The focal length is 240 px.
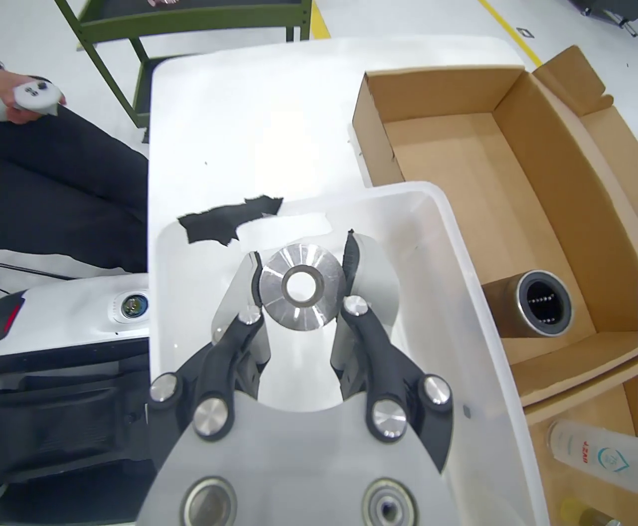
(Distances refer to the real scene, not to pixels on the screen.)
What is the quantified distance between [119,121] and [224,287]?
50.79 inches

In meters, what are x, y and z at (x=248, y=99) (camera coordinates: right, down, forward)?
(-0.081, -0.204, 0.313)

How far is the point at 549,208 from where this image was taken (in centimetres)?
26.1

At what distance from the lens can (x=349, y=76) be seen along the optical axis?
1.081 feet

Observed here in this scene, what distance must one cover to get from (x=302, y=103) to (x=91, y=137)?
424 millimetres

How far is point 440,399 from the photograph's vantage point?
0.214 feet

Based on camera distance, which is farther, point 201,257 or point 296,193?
point 296,193

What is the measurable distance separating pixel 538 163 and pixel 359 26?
1645 mm

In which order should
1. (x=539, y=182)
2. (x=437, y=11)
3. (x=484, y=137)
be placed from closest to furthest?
(x=539, y=182), (x=484, y=137), (x=437, y=11)

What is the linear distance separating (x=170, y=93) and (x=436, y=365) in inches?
17.57

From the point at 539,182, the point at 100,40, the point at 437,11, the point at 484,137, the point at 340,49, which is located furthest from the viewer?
the point at 437,11

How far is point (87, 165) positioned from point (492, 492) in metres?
0.701

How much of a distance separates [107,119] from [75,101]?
24.2 centimetres

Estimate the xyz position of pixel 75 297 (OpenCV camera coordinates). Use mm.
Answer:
(-472, 92, 458)

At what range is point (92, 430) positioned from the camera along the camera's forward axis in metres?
0.441

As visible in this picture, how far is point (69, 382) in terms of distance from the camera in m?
0.485

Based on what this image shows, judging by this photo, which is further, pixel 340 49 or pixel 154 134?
pixel 340 49

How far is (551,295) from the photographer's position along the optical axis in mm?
174

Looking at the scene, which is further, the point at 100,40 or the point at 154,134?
the point at 100,40

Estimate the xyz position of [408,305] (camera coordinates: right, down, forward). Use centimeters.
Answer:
(9.3, 5.0, 22.1)

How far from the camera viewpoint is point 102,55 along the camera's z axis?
1170mm

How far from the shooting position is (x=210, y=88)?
318 millimetres

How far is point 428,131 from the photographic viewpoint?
0.299 meters
